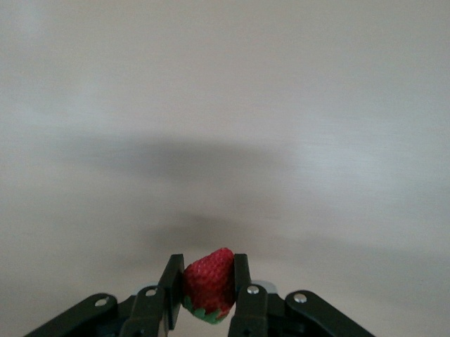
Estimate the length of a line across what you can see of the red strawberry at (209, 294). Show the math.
Actual span ≈ 3.3 cm
Endpoints: (209, 255), (209, 322)
Apparent span = 322 − 255 = 67 px
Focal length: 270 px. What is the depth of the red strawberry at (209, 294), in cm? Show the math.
Distance = focal length × actual span / apparent span = 270 × 3.3 / 67 = 13.3 cm
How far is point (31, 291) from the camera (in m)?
0.28
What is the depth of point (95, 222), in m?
0.27
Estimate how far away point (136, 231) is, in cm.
26.3
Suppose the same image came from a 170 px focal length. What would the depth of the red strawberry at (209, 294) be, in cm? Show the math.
Distance = focal length × actual span / apparent span = 170 × 3.3 / 67 = 8.4 cm
